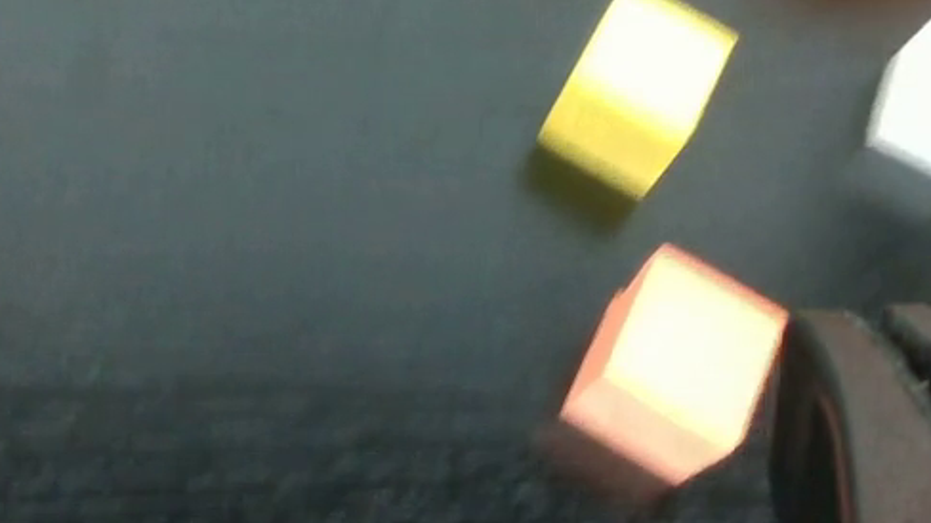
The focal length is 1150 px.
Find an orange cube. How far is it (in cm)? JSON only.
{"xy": [668, 384], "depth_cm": 27.7}
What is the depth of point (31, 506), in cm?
27.9
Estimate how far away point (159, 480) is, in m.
0.286
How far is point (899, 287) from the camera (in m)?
0.347
